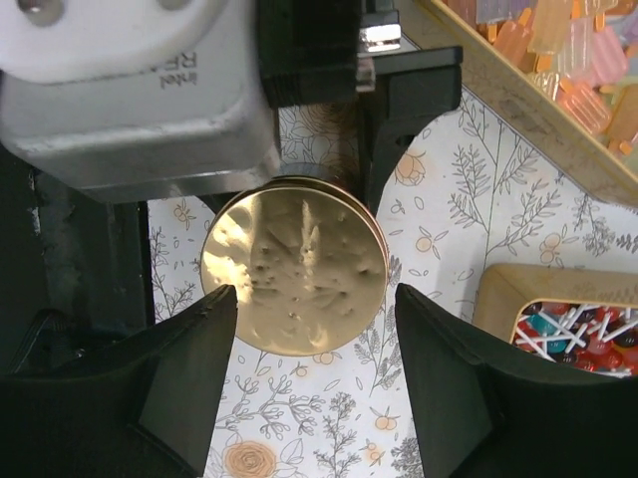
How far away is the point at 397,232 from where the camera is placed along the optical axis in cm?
23.5

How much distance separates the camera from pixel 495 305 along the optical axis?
220mm

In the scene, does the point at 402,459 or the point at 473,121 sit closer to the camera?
the point at 473,121

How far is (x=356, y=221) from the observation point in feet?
0.53

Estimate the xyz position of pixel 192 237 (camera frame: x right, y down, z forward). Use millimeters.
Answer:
(-78, -4, 240)

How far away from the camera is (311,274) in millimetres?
171

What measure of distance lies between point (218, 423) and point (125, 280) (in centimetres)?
12.3

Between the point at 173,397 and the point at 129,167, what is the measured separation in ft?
0.17

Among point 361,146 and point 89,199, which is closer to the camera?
point 361,146

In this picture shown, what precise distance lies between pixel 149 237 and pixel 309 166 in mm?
109

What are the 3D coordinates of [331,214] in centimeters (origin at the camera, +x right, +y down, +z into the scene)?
(0.5, -1.2, 16.2)

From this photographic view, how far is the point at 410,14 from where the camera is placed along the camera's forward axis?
17.8 centimetres

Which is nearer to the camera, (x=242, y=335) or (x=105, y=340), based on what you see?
(x=242, y=335)

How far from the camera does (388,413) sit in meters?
0.27

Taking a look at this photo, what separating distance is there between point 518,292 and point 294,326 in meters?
0.12

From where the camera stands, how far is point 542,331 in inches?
9.26

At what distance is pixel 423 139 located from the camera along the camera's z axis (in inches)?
8.63

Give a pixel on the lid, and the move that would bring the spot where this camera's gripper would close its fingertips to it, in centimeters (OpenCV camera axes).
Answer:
(294, 264), offset (-0.9, -1.0, 2.0)
